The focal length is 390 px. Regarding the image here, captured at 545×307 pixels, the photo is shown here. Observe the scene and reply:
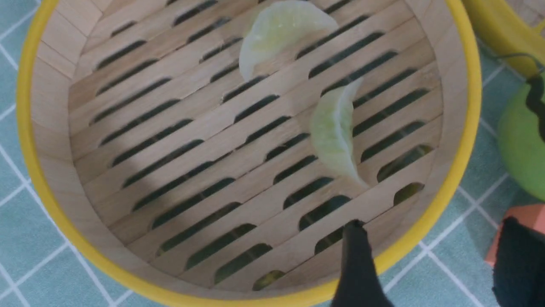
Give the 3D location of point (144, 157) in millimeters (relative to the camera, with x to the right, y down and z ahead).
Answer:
(-75, -2, 215)

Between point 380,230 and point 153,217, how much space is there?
120 millimetres

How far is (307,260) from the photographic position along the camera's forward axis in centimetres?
20.2

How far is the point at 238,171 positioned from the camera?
0.212m

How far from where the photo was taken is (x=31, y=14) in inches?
10.68

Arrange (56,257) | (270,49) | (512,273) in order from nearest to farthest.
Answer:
(512,273) < (270,49) < (56,257)

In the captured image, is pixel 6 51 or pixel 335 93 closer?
pixel 335 93

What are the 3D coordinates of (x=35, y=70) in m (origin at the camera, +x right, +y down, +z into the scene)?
(-0.122, -0.045, 0.194)

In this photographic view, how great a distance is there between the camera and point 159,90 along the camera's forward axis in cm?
22.2

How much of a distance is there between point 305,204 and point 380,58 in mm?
96

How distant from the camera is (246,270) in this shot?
20.0 cm

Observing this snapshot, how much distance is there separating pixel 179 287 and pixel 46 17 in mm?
150

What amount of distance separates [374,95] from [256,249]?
109mm

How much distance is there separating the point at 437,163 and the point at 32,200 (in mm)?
241

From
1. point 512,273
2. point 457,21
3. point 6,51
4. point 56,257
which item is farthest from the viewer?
point 6,51

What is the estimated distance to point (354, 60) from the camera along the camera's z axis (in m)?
0.222

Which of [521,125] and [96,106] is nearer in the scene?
[521,125]

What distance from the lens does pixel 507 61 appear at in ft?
0.794

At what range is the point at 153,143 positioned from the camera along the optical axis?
21.9 centimetres

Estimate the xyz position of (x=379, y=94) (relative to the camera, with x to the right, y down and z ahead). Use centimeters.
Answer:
(5.6, -3.8, 22.1)

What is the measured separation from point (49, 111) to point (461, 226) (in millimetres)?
238

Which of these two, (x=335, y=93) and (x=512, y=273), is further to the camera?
(x=335, y=93)

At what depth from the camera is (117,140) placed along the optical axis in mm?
217
